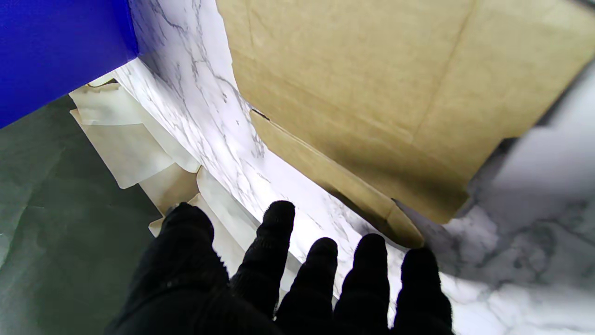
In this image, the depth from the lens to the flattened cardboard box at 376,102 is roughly 9.7 centimetres.
